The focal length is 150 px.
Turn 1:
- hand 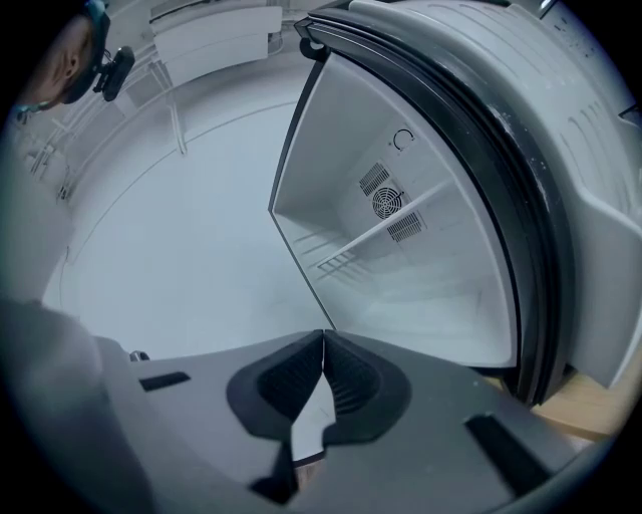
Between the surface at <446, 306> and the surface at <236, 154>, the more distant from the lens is the surface at <236, 154>.
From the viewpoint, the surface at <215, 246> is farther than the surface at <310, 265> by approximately 19.3 cm.
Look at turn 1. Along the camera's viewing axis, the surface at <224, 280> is 60.0 cm out.
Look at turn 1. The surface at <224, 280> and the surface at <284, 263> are 28.6 cm apart.
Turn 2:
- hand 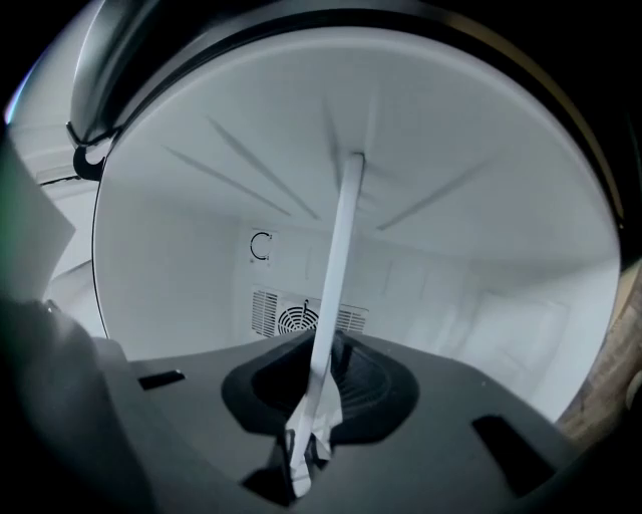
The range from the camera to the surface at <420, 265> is 20.8 cm.
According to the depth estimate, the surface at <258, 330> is 25.6 cm from the camera.
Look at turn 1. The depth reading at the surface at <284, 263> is 65.7 cm.
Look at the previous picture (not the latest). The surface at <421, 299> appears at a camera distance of 34.4 cm.
